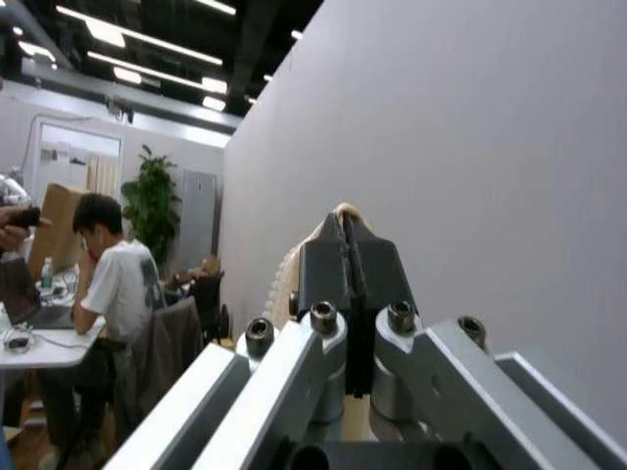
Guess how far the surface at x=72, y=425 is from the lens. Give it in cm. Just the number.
179.6
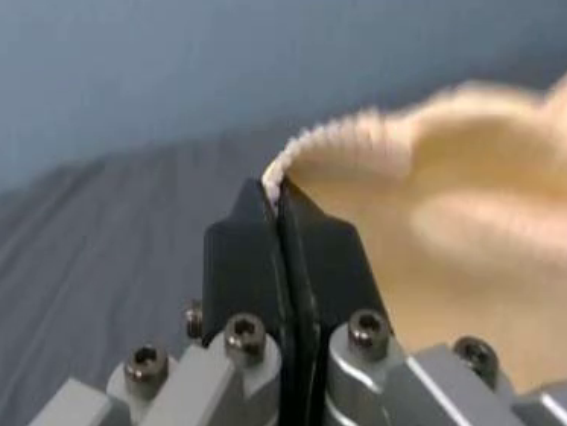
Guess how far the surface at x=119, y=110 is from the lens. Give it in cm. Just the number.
62.7
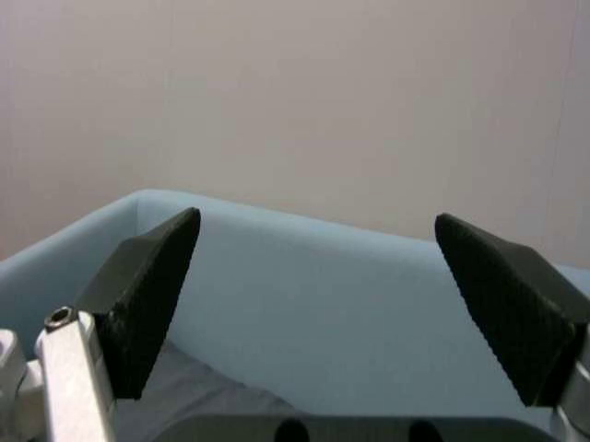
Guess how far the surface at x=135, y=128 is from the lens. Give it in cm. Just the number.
116.7
